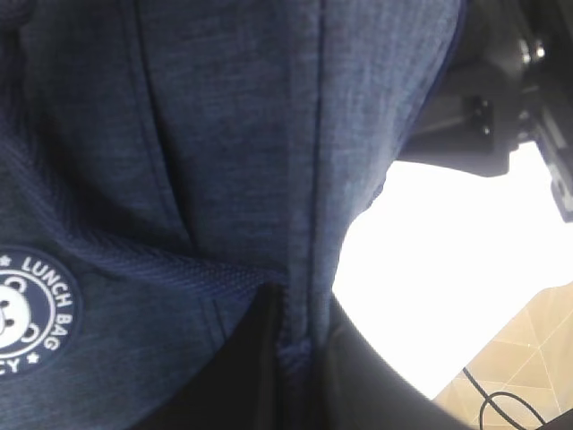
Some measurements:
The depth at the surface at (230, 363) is 3.2 in.
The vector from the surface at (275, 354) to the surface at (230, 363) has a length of 0.3 in.
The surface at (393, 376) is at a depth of 3.0 in.
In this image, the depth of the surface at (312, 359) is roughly 3.2 in.
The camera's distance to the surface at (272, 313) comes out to 3.8 in.
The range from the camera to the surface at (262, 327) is 3.6 in.
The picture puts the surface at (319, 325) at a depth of 3.7 in.
